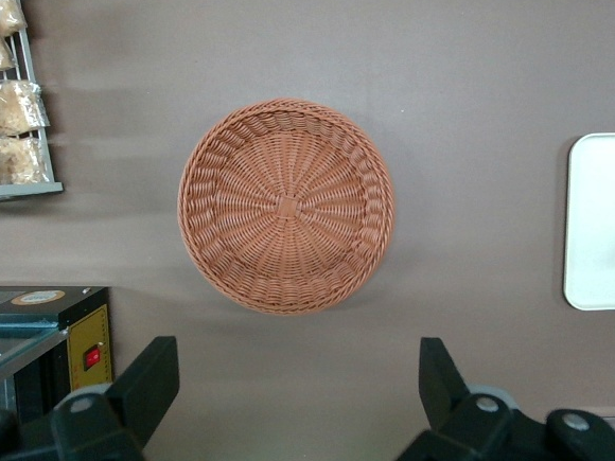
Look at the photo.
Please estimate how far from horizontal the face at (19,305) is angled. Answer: 89 degrees
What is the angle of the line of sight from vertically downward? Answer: 10 degrees
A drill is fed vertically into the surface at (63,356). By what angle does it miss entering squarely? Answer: 82 degrees
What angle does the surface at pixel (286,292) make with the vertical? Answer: 37 degrees
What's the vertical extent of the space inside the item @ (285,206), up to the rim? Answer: 4.5 centimeters
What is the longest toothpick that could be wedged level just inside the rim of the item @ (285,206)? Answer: 27.3 centimeters
